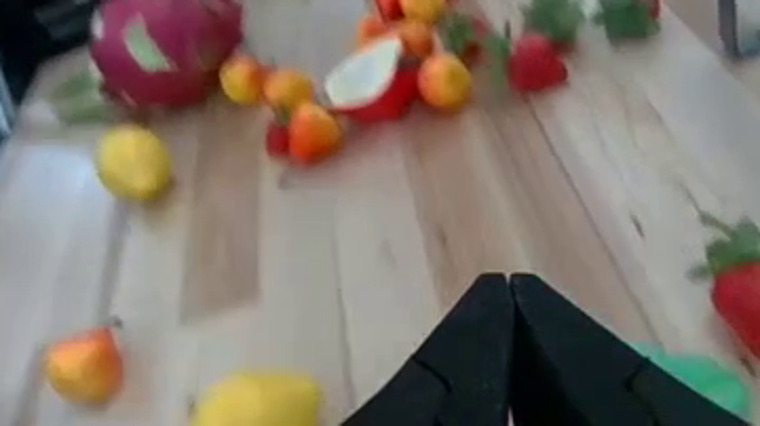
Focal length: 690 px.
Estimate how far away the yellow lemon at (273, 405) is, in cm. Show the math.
Real span ≈ 4.7 cm
Edge pixels: (195, 405), (319, 405)
Apparent span = 319 - 195 = 124 px
Distance from the camera = focal length * real span / apparent span = 690 * 4.7 / 124 = 26.2 cm
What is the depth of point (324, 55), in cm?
49.5
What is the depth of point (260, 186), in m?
0.407
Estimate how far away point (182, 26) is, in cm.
45.1
